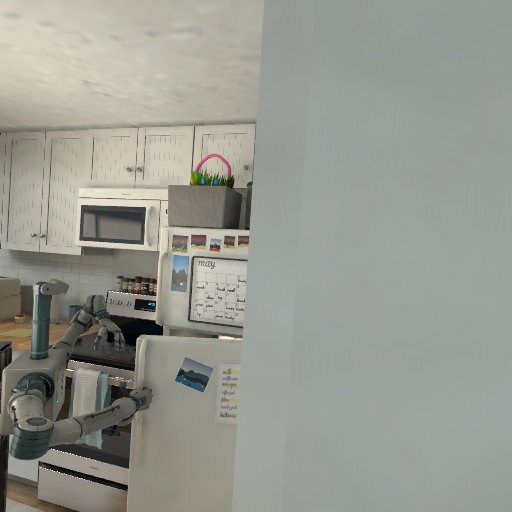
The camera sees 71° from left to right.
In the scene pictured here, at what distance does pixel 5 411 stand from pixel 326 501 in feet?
3.918

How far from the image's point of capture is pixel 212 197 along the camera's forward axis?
5.419ft

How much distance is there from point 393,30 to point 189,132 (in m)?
1.699

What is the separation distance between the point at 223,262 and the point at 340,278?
102.0cm

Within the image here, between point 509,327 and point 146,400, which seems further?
point 146,400

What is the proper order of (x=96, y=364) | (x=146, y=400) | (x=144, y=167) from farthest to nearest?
(x=144, y=167)
(x=96, y=364)
(x=146, y=400)

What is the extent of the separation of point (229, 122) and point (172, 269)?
968mm

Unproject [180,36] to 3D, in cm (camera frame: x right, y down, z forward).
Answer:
(-26.6, -77.5, 127.3)

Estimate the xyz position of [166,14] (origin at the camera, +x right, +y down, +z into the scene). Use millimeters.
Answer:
(-287, -774, 1155)

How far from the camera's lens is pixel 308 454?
2.250 ft

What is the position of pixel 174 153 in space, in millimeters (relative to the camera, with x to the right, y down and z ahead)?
(-500, -629, 2212)

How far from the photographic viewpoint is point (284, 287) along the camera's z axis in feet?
2.290

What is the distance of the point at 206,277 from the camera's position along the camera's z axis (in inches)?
65.56

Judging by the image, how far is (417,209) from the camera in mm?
634

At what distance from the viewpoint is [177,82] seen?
1637 millimetres

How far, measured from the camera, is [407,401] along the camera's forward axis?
63.9 centimetres

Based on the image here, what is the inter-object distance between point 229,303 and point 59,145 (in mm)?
1765

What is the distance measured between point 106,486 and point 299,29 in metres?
2.326

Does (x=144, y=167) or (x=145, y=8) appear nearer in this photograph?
(x=145, y=8)

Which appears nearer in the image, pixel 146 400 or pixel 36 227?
pixel 146 400

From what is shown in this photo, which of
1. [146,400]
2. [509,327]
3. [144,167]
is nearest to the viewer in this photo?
[509,327]

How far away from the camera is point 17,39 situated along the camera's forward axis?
1.362 meters

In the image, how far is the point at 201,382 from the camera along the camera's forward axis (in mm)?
1545
